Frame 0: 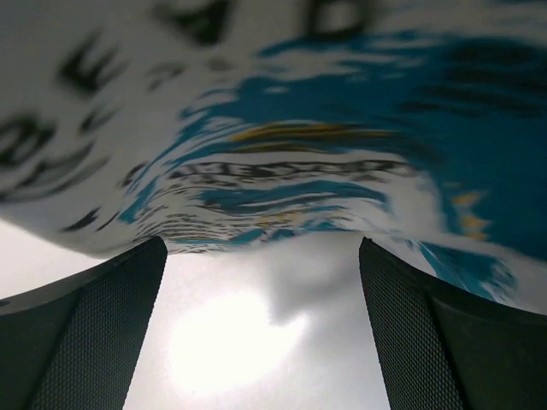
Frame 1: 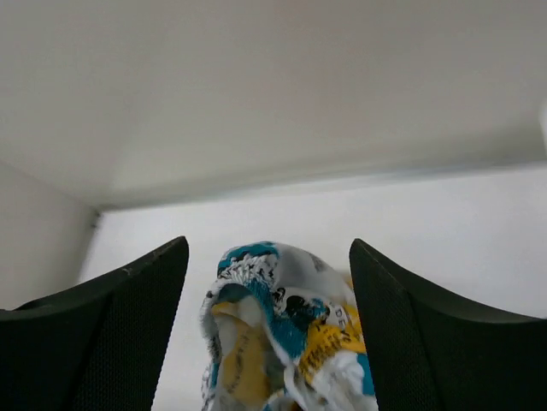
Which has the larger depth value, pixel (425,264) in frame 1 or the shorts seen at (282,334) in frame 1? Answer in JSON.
{"estimate": "pixel (425,264) in frame 1"}

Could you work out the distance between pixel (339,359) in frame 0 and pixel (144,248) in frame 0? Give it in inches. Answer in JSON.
{"estimate_in": 7.4}

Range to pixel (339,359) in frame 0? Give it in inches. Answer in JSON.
{"estimate_in": 10.1}

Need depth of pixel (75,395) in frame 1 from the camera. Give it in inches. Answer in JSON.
{"estimate_in": 2.8}

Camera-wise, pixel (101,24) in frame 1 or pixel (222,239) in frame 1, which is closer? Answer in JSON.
{"estimate": "pixel (101,24) in frame 1"}

